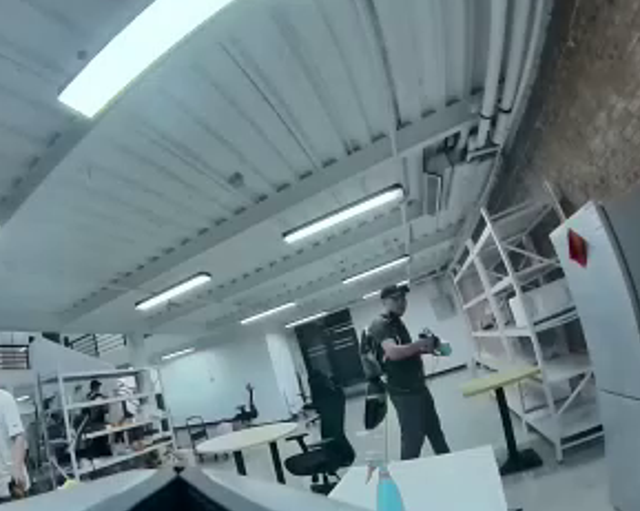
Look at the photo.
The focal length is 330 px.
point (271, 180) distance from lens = 10.0 ft.
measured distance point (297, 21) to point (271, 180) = 5.0 ft.
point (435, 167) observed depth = 11.6 ft.
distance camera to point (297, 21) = 5.6 ft.
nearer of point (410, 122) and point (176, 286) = Point (410, 122).
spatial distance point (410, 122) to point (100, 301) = 13.0 ft.
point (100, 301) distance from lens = 11.7 ft.
